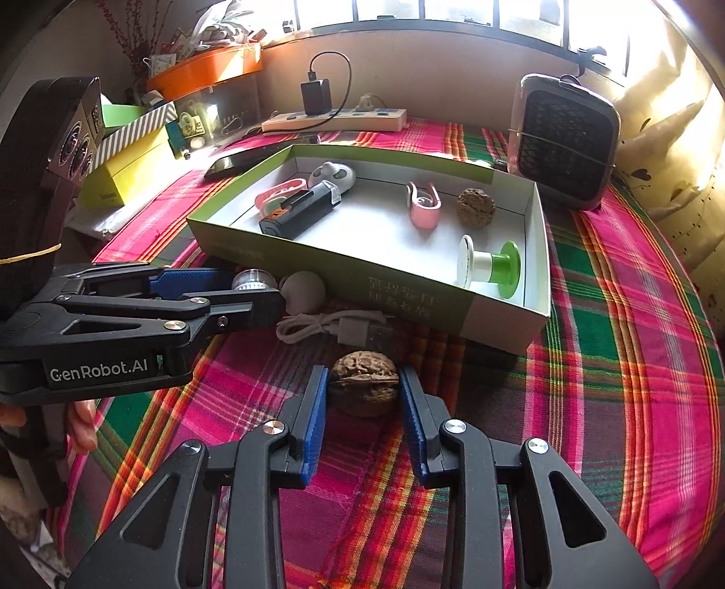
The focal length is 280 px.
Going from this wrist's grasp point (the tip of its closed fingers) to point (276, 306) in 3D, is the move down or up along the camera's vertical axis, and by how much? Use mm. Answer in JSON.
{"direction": "up", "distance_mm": 35}

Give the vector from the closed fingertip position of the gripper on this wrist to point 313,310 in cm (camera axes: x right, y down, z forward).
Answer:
(-2.6, -3.3, 1.6)

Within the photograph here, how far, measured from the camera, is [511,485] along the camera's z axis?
61 millimetres

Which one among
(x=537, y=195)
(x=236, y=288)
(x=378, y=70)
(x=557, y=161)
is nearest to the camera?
(x=236, y=288)

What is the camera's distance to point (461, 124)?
411 millimetres

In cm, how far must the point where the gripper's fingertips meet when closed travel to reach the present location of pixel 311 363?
2.8

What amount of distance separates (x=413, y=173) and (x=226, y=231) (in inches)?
6.46

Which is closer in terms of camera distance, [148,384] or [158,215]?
[148,384]

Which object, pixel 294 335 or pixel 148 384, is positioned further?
pixel 294 335

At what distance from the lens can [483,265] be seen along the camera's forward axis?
0.136 meters

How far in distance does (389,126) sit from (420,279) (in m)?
0.358

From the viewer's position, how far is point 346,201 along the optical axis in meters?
0.227

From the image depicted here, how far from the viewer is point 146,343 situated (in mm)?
60

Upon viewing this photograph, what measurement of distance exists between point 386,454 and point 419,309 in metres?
0.071

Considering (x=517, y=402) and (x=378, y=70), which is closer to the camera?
(x=517, y=402)

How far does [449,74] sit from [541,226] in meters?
0.445

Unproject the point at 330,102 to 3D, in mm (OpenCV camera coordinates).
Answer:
(-54, -358, 399)

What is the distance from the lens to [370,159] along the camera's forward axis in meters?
0.233

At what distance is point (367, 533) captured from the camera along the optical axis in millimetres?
84

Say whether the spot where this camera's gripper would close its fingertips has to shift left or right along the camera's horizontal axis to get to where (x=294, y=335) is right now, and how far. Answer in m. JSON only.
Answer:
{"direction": "left", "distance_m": 0.035}

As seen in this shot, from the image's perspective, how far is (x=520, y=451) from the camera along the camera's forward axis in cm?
6.5

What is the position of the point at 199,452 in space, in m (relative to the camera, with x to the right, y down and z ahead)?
(-0.046, 0.042, 0.062)

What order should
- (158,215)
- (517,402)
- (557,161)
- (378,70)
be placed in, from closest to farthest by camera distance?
(517,402) < (557,161) < (158,215) < (378,70)

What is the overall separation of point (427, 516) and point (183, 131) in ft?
2.504

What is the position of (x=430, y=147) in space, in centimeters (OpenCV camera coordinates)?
(9.3, -20.9, 32.1)

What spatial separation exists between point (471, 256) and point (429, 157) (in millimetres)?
124

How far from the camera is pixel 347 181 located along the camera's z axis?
22.3cm
